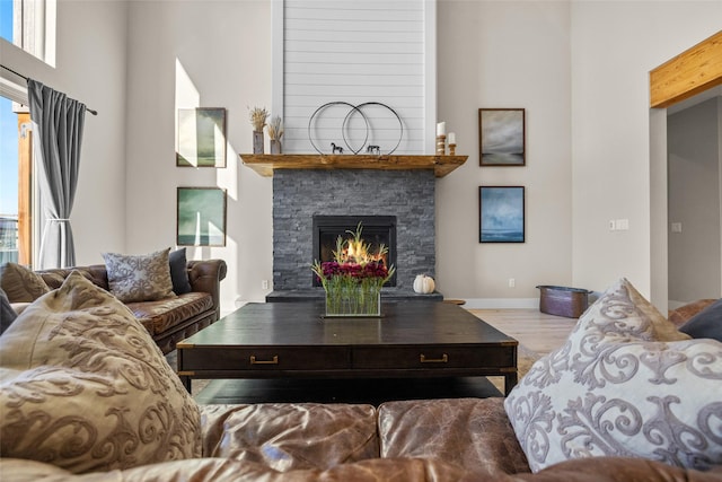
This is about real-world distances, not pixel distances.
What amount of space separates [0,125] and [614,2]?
633 cm

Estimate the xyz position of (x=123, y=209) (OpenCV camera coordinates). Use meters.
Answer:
(-3.07, -0.41, 5.03)

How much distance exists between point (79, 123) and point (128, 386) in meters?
4.42

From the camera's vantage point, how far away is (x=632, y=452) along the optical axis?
0.60 metres

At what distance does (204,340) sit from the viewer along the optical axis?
188 cm

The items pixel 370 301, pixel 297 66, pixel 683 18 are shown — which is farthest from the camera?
pixel 297 66

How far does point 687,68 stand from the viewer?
3393mm

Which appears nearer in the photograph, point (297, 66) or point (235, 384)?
point (235, 384)

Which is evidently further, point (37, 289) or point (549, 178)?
point (549, 178)

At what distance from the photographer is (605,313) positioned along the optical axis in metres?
0.87

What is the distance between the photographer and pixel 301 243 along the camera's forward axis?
4.71m

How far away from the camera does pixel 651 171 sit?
3.85 m

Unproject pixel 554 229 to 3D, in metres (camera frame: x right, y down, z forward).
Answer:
(2.61, -0.15, 5.25)

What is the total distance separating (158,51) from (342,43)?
2.44 metres

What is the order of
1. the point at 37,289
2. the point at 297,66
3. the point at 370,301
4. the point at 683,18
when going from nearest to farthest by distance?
the point at 37,289 → the point at 370,301 → the point at 683,18 → the point at 297,66

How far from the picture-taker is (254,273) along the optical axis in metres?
5.07

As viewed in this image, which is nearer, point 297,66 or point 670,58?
point 670,58

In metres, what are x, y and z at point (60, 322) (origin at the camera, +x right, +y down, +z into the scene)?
(-0.55, 0.15, 0.72)

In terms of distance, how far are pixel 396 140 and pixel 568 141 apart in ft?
7.92

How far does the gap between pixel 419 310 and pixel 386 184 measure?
2395mm

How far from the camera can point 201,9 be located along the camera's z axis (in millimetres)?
5043

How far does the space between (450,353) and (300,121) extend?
365cm

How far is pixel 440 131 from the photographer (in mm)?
4438
